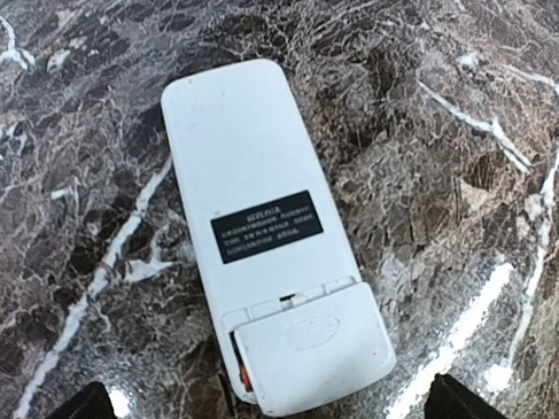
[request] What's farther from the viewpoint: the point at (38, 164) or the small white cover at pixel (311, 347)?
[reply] The point at (38, 164)
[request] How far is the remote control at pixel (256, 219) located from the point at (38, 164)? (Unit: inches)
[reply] 4.4 in
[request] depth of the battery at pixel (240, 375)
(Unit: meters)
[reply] 0.122 m
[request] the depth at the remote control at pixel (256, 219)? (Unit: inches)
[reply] 5.5 in
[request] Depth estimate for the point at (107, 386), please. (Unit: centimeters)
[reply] 13.5 cm
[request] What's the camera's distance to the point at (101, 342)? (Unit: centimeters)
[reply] 14.0 cm
